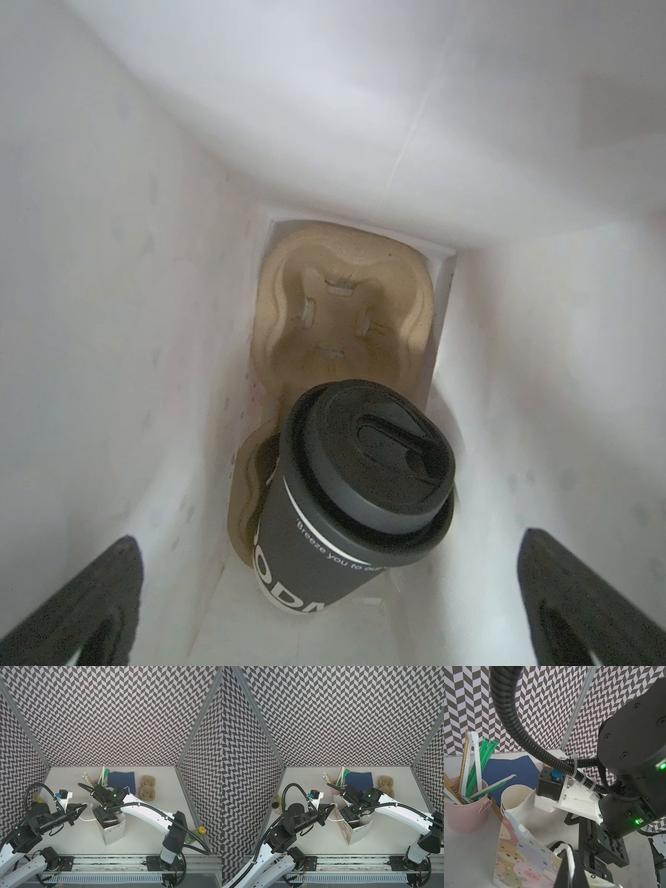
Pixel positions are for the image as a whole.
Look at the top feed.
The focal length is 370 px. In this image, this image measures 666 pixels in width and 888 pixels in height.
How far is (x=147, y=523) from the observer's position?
13.6 centimetres

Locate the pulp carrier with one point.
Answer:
(341, 306)

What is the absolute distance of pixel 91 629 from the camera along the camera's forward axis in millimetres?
70

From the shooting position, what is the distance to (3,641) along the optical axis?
5.5 centimetres

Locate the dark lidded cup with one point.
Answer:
(299,553)

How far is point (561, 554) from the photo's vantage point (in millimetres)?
84

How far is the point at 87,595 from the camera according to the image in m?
0.068
